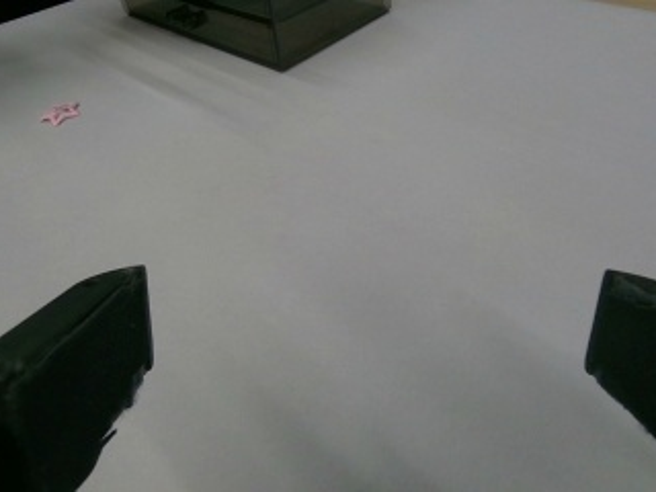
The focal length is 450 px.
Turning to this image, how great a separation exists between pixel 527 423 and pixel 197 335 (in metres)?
0.128

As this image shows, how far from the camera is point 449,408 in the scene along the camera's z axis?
154mm

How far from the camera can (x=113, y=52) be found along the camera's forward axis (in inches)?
15.46

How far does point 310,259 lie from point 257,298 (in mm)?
31

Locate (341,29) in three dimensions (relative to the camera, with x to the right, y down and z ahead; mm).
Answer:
(11, -173, 356)

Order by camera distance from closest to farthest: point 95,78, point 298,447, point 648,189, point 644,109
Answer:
point 298,447, point 648,189, point 644,109, point 95,78

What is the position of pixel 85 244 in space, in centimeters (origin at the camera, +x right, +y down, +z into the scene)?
(-12.6, -0.1, 22.9)

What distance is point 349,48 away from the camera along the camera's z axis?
1.135 feet

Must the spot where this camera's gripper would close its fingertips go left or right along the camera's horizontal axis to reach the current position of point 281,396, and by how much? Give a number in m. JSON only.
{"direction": "left", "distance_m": 0.025}

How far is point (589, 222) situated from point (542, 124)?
8.0 cm

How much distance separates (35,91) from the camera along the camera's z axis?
358 mm

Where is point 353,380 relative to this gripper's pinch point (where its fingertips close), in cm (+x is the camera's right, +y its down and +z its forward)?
(0.2, 4.3, 5.2)

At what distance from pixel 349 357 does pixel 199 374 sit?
0.059 m

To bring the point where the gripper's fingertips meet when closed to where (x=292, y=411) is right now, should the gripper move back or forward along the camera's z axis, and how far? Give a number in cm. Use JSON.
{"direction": "forward", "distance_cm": 4.7}

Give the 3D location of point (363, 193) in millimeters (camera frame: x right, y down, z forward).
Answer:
(19, -27, 232)

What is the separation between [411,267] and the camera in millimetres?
197

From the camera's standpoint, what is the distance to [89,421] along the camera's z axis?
0.068 m

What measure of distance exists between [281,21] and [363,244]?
195 mm

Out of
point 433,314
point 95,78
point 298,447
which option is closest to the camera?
point 298,447

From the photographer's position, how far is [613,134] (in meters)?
0.243

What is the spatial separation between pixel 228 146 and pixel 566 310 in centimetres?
20.3

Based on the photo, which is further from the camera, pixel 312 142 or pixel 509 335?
pixel 312 142

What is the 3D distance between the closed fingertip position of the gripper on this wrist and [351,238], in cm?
10.0

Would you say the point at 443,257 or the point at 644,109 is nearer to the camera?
the point at 443,257

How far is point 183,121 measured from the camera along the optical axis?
300 millimetres

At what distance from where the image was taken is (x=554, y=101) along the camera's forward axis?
269mm

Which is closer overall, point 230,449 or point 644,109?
point 230,449
